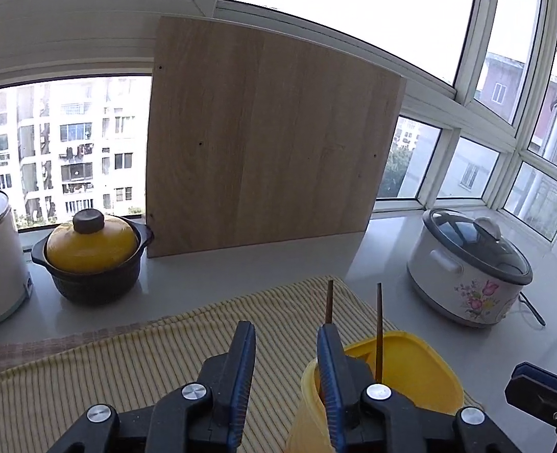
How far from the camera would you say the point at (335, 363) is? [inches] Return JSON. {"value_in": 4}
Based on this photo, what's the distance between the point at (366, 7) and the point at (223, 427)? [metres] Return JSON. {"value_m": 0.83}
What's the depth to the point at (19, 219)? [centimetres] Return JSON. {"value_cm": 46}
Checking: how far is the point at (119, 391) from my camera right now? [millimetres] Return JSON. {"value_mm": 297}
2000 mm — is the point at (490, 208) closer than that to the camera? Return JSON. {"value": true}
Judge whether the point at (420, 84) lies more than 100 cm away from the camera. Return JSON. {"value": false}
